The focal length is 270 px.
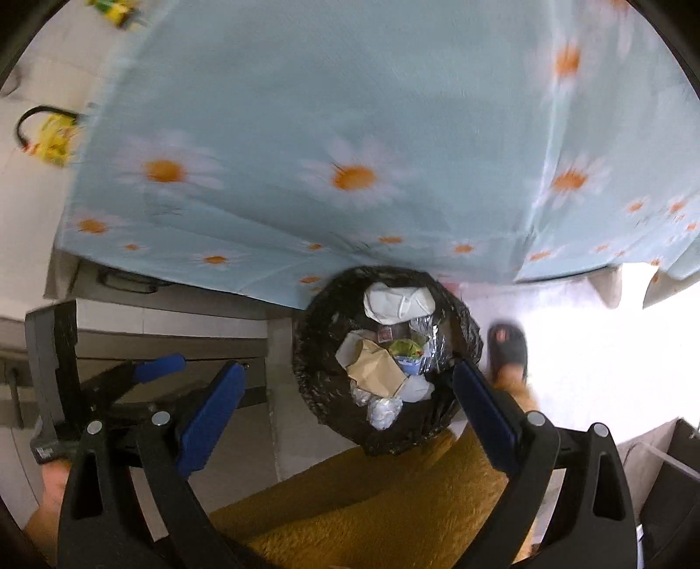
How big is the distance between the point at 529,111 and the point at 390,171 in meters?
0.074

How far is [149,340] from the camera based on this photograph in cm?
62.4

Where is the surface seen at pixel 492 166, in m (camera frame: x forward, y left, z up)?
(0.110, -0.073, 0.062)

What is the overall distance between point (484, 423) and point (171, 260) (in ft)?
0.903

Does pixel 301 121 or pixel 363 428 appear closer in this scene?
pixel 301 121

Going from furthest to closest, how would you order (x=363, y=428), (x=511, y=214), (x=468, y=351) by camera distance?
1. (x=363, y=428)
2. (x=468, y=351)
3. (x=511, y=214)

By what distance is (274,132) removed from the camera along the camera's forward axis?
91 millimetres

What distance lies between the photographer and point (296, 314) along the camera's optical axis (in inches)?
40.68

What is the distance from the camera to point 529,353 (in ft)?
2.176

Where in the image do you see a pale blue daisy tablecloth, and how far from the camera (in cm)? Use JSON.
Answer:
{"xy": [350, 131], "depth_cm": 9.3}

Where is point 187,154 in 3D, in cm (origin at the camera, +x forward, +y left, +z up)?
(9.2, 7.1, 6.0)

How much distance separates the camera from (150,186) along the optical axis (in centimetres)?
10.8

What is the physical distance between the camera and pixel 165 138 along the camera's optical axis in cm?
7.8

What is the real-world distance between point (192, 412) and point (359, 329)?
1.228 ft

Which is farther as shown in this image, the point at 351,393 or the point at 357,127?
the point at 351,393

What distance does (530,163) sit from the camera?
0.102 meters

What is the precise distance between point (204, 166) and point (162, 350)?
77.6 cm

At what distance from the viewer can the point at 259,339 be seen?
1.044 meters
